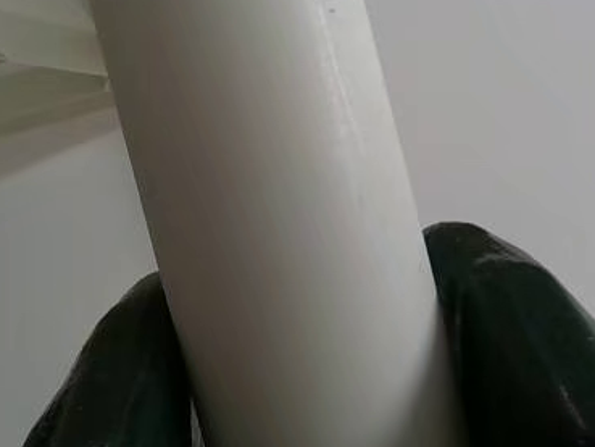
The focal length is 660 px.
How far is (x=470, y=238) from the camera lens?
0.078 meters

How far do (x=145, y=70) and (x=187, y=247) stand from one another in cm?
2.0

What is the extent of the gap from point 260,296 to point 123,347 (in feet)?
0.050

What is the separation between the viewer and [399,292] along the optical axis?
0.070 metres

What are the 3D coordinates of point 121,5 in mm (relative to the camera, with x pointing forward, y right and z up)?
(69, -19, 23)

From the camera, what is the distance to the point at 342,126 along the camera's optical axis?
6.9 centimetres

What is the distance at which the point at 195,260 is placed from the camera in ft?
0.229

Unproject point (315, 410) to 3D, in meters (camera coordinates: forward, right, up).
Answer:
(0.068, 0.002, -0.019)

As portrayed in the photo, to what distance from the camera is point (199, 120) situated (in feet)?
0.222

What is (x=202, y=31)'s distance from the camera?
67mm

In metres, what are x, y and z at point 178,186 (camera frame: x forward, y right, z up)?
(0.069, -0.013, 0.004)

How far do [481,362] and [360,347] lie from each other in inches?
0.47

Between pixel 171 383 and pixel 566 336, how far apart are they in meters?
0.039

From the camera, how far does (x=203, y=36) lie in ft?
0.219

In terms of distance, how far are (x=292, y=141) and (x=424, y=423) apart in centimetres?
3.2

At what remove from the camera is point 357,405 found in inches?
2.66

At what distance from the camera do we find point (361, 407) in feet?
0.222

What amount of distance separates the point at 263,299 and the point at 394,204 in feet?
0.059
